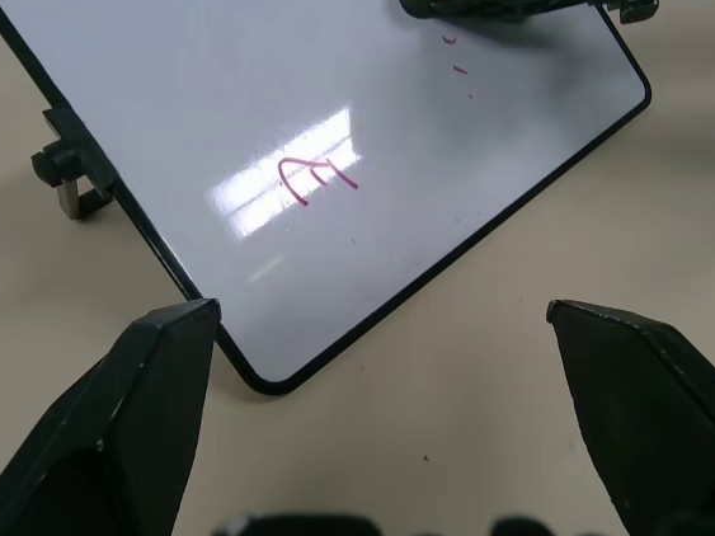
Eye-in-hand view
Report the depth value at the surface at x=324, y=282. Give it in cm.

about 19.6 cm

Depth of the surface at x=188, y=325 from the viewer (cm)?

about 8.6 cm

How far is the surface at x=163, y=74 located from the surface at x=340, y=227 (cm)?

about 8.8 cm

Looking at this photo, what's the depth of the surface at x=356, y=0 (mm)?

about 225 mm

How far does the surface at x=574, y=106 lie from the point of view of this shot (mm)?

about 273 mm

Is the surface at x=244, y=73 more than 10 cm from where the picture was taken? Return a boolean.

true

